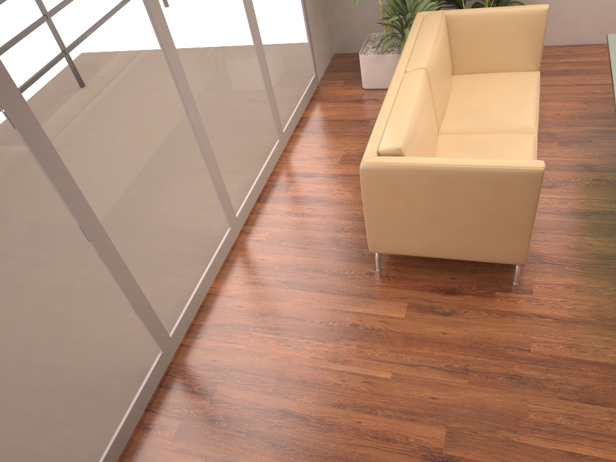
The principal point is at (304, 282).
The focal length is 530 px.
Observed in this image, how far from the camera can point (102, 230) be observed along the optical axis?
2396 mm

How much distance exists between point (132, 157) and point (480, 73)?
2.60 meters

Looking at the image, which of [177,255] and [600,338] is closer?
[600,338]

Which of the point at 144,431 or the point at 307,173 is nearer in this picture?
the point at 144,431

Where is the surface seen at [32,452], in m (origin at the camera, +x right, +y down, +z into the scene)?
(-1.10, 0.69, 2.16)

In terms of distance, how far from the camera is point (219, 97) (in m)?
3.27

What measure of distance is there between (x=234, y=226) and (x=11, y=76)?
1.85 metres

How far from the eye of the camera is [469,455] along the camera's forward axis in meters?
2.39

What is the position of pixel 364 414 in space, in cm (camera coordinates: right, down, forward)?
(30, 65, 262)

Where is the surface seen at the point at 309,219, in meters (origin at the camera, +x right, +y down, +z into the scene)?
(0.04, -0.43, 3.67)

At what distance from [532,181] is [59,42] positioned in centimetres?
210

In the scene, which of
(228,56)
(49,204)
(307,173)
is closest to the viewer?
(49,204)

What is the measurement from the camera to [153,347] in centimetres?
287

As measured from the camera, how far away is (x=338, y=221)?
11.8 feet

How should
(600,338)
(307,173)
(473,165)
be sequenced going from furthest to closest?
(307,173)
(600,338)
(473,165)

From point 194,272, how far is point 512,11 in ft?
8.82

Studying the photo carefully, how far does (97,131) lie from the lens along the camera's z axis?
2311 mm

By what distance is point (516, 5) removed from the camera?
427 cm

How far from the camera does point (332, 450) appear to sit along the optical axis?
2.52 metres

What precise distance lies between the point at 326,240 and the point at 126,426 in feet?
5.47

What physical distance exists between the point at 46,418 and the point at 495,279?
2.39 meters

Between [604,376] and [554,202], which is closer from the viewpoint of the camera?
[604,376]

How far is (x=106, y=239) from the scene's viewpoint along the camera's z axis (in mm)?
2426
